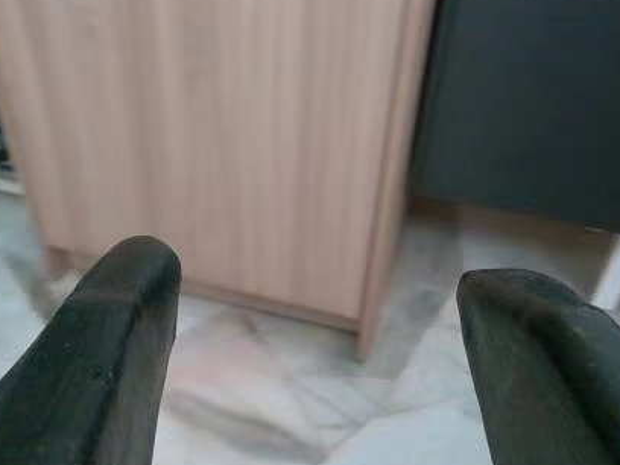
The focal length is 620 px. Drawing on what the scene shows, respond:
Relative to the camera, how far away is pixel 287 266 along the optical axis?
89.0cm

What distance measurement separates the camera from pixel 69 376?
6.1 centimetres

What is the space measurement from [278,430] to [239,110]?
17.22 inches

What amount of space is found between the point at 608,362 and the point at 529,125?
840 mm

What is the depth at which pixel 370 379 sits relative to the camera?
938 millimetres

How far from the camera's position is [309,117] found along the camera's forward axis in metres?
0.744

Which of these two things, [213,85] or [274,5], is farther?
[213,85]

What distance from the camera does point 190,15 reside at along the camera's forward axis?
2.313ft

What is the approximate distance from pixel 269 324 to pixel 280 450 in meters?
0.237

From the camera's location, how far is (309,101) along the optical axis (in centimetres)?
73.0

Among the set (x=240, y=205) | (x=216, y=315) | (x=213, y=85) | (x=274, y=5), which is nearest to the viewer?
(x=274, y=5)

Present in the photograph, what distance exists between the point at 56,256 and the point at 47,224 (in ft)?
0.242

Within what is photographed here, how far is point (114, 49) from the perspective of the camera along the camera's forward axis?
0.758 metres

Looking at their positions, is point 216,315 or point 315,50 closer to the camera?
point 315,50

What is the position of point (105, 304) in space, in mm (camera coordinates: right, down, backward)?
(-25, 9, -73)

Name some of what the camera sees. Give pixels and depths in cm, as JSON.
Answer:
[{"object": "cabinet", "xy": [210, 79], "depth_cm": 74.7}]

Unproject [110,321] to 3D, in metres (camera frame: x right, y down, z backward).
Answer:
(-0.023, 0.010, -0.069)

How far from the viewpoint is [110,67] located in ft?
2.542
